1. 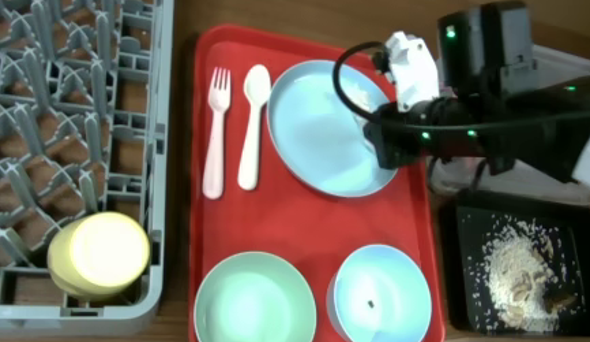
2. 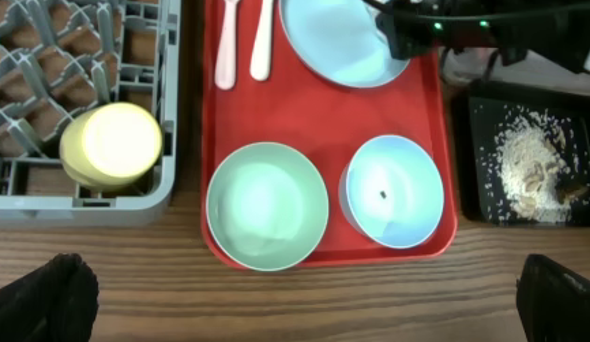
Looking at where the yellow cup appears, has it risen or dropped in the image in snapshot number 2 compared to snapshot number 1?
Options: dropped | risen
risen
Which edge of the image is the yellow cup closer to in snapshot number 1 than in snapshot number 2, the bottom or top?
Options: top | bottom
bottom
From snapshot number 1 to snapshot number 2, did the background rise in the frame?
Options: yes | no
yes
